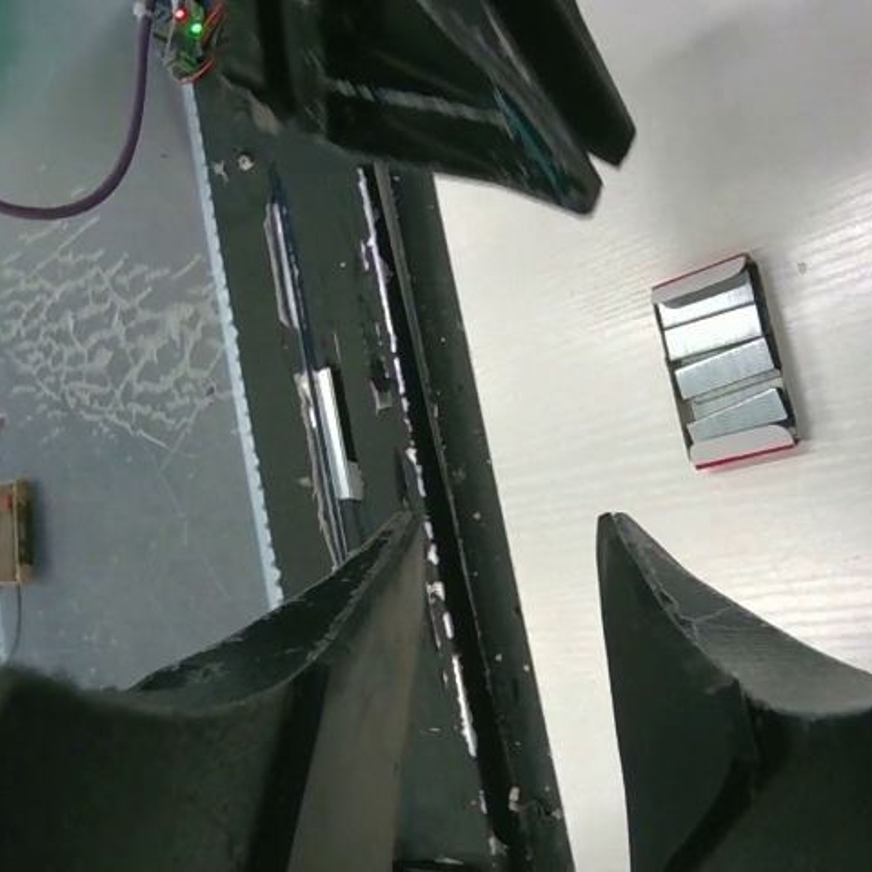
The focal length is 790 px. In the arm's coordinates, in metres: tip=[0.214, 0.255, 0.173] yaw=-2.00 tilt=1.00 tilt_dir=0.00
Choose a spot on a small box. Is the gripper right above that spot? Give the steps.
Small box: pixel (711, 304)
Where the gripper would land: (759, 477)
Offset right in the picture ~ -0.016 m
Offset up in the picture ~ 0.064 m
Picture right, in the arm's axes = (cos(yaw), sin(yaw)) = (cos(-2.00), sin(-2.00)) = (-0.416, -0.909)
Picture up, in the arm's axes = (-sin(yaw), cos(yaw)) = (0.909, -0.416)
Move = offset right * picture right + offset up * picture up = -0.016 * (-0.416, -0.909) + 0.064 * (0.909, -0.416) = (0.065, -0.012) m
New position = tip + move = (0.214, 0.255) + (0.065, -0.012) = (0.279, 0.243) m
Distance to move = sqrt(0.065**2 + (-0.012)**2) = 0.066 m
Lined up (within 0.02 m)? 0.066 >= 0.02, so no
